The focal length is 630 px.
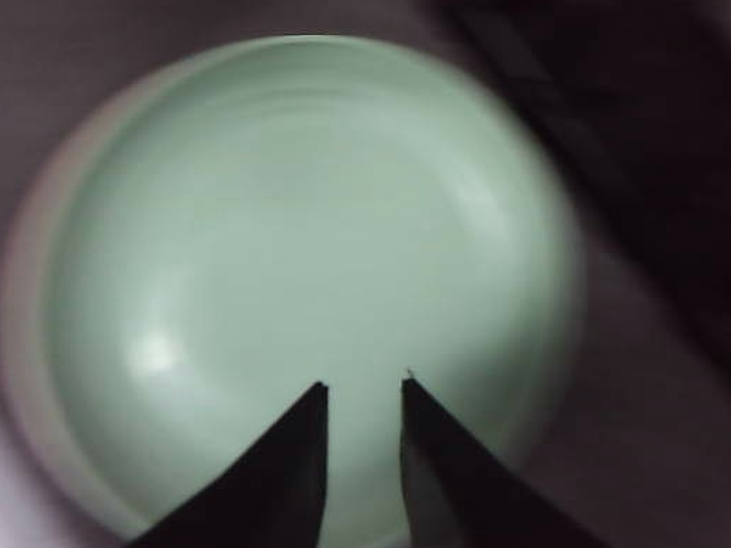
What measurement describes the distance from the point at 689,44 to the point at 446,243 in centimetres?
15.2

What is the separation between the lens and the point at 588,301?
0.296 m

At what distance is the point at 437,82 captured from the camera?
0.274 meters

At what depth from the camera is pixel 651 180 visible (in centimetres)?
29.1

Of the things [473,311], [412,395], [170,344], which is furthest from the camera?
[473,311]

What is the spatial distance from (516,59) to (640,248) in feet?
0.343

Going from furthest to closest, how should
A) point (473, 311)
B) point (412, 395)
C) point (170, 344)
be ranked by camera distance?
point (473, 311)
point (170, 344)
point (412, 395)

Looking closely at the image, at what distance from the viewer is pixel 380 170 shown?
28.7 cm

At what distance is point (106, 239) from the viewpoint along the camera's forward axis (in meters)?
0.267

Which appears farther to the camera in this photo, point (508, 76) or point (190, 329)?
point (508, 76)

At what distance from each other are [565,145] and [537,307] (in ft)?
0.249

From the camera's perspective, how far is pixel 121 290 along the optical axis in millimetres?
263

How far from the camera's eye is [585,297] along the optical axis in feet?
0.973

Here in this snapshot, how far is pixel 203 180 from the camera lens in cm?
27.6

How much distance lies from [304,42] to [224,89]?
42mm

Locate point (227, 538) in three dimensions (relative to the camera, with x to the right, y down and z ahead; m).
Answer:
(-0.016, 0.030, 0.074)

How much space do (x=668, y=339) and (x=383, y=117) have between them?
169mm

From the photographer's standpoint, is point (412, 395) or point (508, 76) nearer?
point (412, 395)

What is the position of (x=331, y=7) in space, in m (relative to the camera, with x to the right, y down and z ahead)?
(-0.017, -0.129, 0.303)

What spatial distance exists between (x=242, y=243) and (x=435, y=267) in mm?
86

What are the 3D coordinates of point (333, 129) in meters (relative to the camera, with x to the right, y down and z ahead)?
(-0.014, -0.066, 0.288)

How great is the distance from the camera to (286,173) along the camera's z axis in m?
0.282

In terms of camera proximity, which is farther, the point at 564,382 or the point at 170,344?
the point at 564,382
